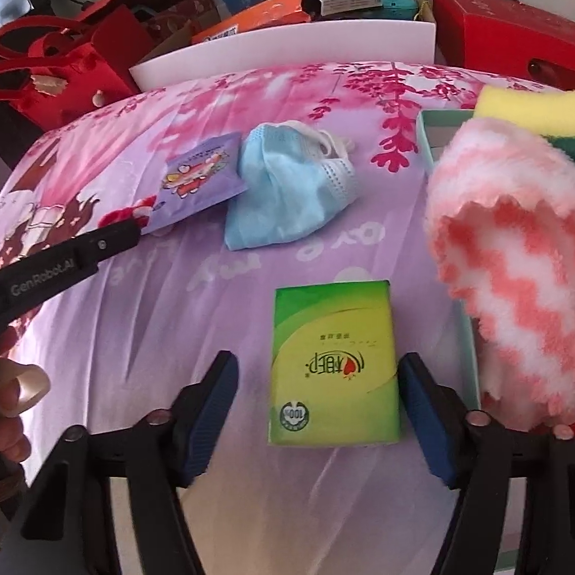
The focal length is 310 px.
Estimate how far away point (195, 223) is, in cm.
18.4
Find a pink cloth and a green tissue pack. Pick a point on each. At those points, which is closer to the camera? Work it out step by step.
Pink cloth: pixel (563, 279), depth ≈ 7.0 cm
Green tissue pack: pixel (333, 368), depth ≈ 10.4 cm
Depths: 7.0 < 10.4
Closer to the camera: pink cloth
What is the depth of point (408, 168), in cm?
17.8
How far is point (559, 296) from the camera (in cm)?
7.0
